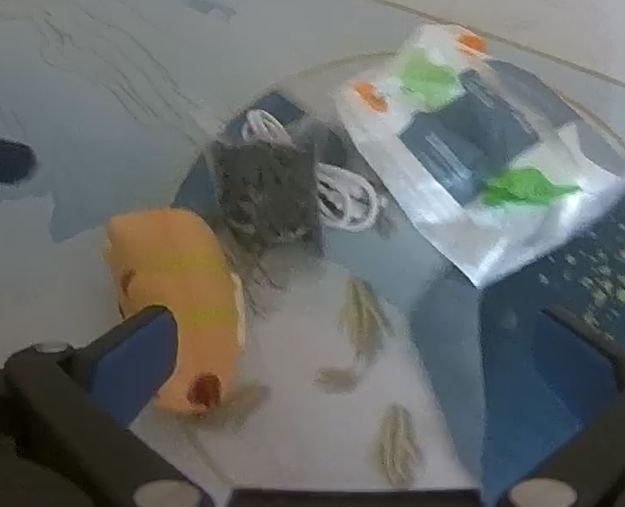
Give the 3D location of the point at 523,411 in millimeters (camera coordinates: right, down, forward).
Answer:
(84, 66, 244)

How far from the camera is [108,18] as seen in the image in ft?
1.10

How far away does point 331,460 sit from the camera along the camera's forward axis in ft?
0.78

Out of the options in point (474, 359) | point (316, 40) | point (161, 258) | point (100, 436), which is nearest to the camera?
point (100, 436)

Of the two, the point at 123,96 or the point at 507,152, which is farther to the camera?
the point at 123,96

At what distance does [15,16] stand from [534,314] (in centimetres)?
33.4

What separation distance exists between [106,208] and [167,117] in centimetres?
5.7

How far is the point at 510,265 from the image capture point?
0.25 meters

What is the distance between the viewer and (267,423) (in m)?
0.24

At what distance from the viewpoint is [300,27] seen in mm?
330

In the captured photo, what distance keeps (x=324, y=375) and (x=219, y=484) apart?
0.06 m

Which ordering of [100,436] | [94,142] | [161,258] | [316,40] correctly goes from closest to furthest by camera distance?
1. [100,436]
2. [161,258]
3. [94,142]
4. [316,40]

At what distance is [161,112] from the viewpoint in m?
0.31

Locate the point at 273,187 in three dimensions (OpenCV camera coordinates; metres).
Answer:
(-0.016, -0.027, 0.256)

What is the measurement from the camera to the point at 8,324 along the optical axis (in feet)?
0.85

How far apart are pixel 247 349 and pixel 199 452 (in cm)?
4.7

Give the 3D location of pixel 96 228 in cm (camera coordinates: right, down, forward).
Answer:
(-9.9, -1.0, 28.0)

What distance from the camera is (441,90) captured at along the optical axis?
26.2 cm

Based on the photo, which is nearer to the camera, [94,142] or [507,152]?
[507,152]

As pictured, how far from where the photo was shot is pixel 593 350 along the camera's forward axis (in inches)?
4.12

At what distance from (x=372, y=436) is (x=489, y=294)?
79 millimetres

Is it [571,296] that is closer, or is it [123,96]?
[571,296]
